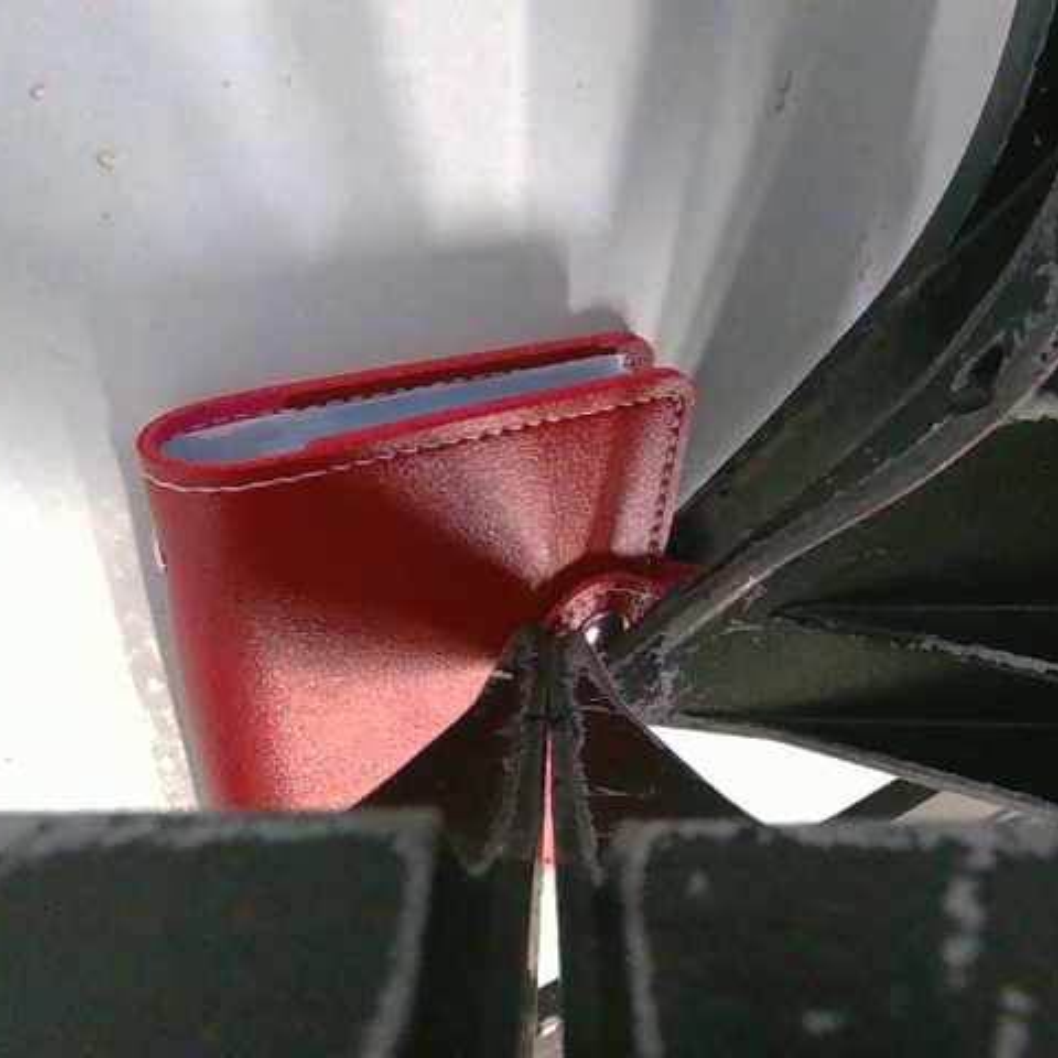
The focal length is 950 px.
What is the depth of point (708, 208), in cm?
14.4
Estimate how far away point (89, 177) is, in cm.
9.9
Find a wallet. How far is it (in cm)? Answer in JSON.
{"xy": [408, 508], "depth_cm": 13.3}
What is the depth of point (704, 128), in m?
0.136
